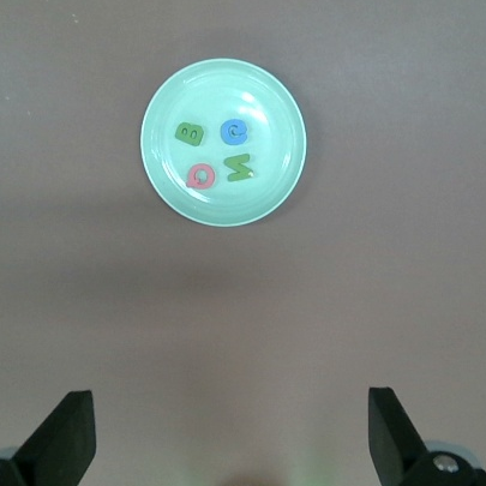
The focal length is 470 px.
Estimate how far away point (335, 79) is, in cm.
56.0
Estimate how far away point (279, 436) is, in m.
0.659
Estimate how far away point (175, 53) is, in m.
0.559
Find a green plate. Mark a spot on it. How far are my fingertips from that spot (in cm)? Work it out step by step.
Where the fingertips would meet: at (231, 396), depth ≈ 16.4 cm
Green plate: at (223, 124), depth ≈ 57.0 cm
Forward = object depth − fingertip depth = 57.0 − 16.4 = 40.6 cm
Right of the fingertips ≈ -3.6 cm
Down from the fingertips ≈ -18.7 cm
Distance = √(forward² + right² + down²) = √(40.6² + (-3.6)² + (-18.7)²) = 44.8 cm
